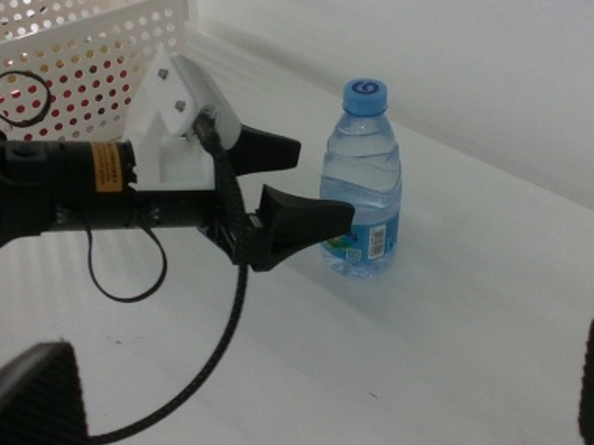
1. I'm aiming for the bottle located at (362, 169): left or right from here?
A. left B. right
B
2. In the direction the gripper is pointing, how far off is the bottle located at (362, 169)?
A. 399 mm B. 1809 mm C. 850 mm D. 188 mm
A
